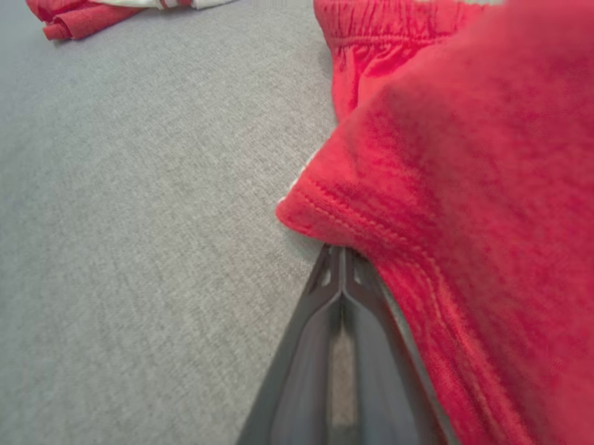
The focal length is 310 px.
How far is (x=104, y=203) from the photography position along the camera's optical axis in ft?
0.468

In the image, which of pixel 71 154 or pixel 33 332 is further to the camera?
pixel 71 154

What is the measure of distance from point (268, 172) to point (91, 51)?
214 mm

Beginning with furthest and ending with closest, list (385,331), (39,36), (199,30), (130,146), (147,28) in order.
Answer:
(39,36) → (147,28) → (199,30) → (130,146) → (385,331)

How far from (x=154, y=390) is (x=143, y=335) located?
0.060 feet

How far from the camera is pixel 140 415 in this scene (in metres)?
0.091

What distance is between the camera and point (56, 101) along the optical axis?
20.9cm

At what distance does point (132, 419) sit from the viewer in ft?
0.298

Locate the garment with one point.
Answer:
[522,185]

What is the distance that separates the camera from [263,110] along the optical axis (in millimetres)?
153

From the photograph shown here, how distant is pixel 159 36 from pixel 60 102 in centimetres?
8.2

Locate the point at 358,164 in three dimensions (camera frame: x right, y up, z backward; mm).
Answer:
(15, 14, -73)

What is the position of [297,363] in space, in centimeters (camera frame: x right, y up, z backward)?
(0.0, -2.9, -6.2)

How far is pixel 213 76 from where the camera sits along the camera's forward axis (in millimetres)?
181

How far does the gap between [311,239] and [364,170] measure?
40 mm

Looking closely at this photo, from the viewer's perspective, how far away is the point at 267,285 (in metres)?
0.101

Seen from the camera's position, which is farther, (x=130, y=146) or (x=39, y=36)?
(x=39, y=36)

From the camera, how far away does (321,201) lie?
8.3 centimetres
